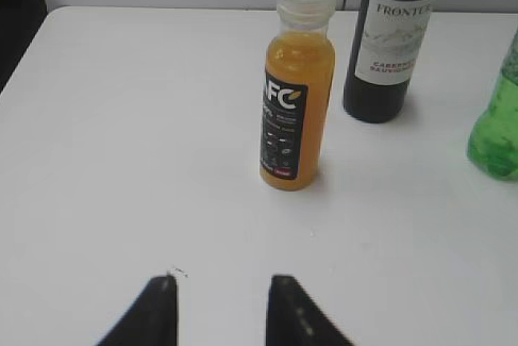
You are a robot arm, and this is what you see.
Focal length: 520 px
If you push the wine bottle at column 390, row 28 sideways from its left side, as seen from the camera, does it move toward the gripper or away from the gripper?
Answer:
away from the gripper
If the sprite at column 514, row 96 were nudged slightly leftward in the image, would it get farther sideways from the orange bottle at column 298, row 85?
Answer:
no
To slide the wine bottle at column 390, row 28 away from the centre of the photo, which side of it should I push, right or left?
Answer:
left
If this photo were cropped to just its left half, would most of the sprite at column 514, row 96 survive the crop?
Answer:
no
